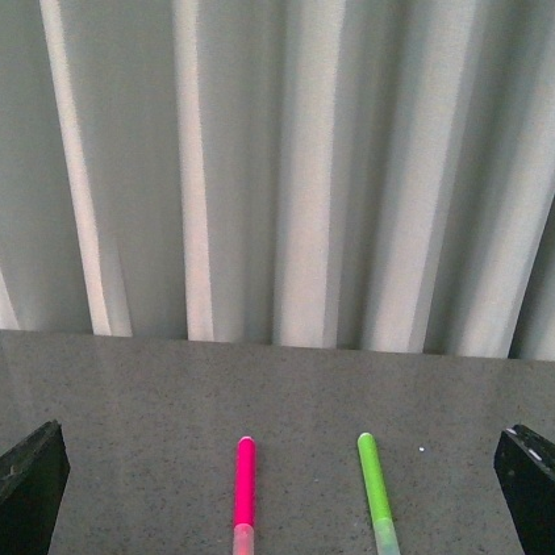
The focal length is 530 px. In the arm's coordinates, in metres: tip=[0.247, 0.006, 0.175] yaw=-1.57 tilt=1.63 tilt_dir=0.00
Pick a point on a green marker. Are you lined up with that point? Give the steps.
Green marker: at (374, 476)
Going straight down, the gripper lands: below the picture
Gap right in the picture ≈ 0.106 m
Gap up in the picture ≈ 0.253 m
Picture right, in the arm's axes = (cos(yaw), sin(yaw)) = (cos(-1.57), sin(-1.57)) = (0.001, -1.000)
Picture up, in the arm's axes = (-sin(yaw), cos(yaw)) = (1.000, 0.001)
Move = gap right × picture right + gap up × picture up = 0.106 × (0.001, -1.000) + 0.253 × (1.000, 0.001) = (0.253, -0.106) m
Goal = tip + move = (0.247, 0.006) + (0.253, -0.106) = (0.500, -0.100) m
Length of the move = √(0.253² + (-0.106)²) = 0.274 m
Lined up (within 0.02 m)? 0.274 ≥ 0.02, so no
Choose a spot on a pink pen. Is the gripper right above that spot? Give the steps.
Pink pen: at (245, 474)
Going straight down, the gripper lands: below the picture
Gap right in the picture ≈ -0.002 m
Gap up in the picture ≈ 0.256 m
Picture right, in the arm's axes = (cos(yaw), sin(yaw)) = (cos(-1.57), sin(-1.57)) = (0.001, -1.000)
Picture up, in the arm's axes = (-sin(yaw), cos(yaw)) = (1.000, 0.001)
Move = gap right × picture right + gap up × picture up = -0.002 × (0.001, -1.000) + 0.256 × (1.000, 0.001) = (0.256, 0.002) m
Goal = tip + move = (0.247, 0.006) + (0.256, 0.002) = (0.503, 0.008) m
Length of the move = √(0.256² + 0.002²) = 0.256 m
Lined up (within 0.02 m)? 0.256 ≥ 0.02, so no
